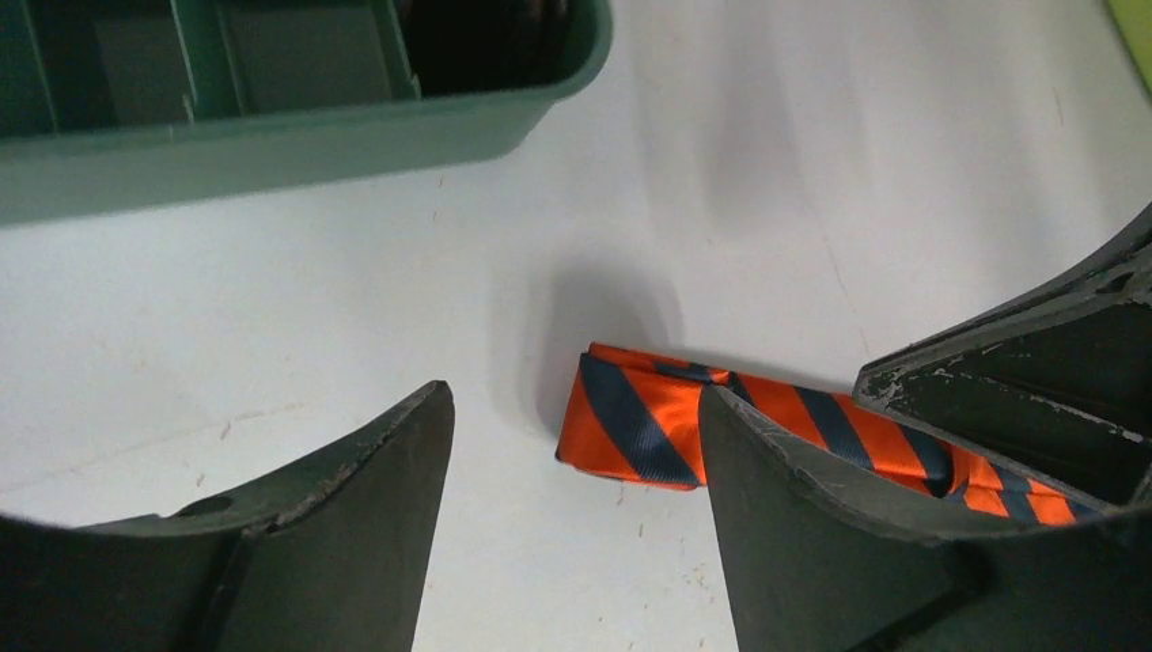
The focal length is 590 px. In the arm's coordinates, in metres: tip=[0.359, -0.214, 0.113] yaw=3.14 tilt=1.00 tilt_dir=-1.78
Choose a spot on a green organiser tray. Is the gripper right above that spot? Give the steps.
Green organiser tray: at (117, 107)
Where the gripper would land: (496, 388)
Gap right in the picture ≈ -0.142 m
Gap up in the picture ≈ 0.105 m
Picture right, in the arm's axes = (cos(yaw), sin(yaw)) = (cos(3.14), sin(3.14)) = (-1.000, 0.002)
Picture up, in the arm's axes = (-sin(yaw), cos(yaw)) = (-0.002, -1.000)
Move = gap right × picture right + gap up × picture up = -0.142 × (-1.000, 0.002) + 0.105 × (-0.002, -1.000) = (0.142, -0.105) m
Target = tip + move = (0.359, -0.214) + (0.142, -0.105) = (0.501, -0.319) m
Distance to move = √(0.142² + (-0.105)²) = 0.177 m
Lined up (within 0.02 m)? 0.177 ≥ 0.02, so no
